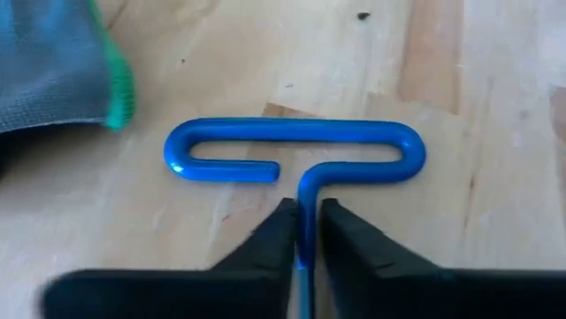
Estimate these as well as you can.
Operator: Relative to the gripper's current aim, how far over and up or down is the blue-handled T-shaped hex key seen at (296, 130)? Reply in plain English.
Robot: Aligning the claw with the blue-handled T-shaped hex key seen at (296, 130) in the tool frame takes 6 millimeters to the left and 31 millimeters up.
